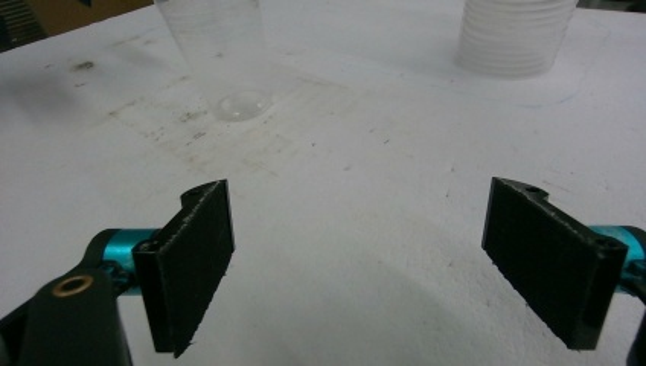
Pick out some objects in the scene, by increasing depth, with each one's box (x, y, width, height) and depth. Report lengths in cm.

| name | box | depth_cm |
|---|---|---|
| clear plastic cup | [155, 0, 116, 120] | 19.2 |
| clear plastic cup | [457, 0, 119, 78] | 22.1 |

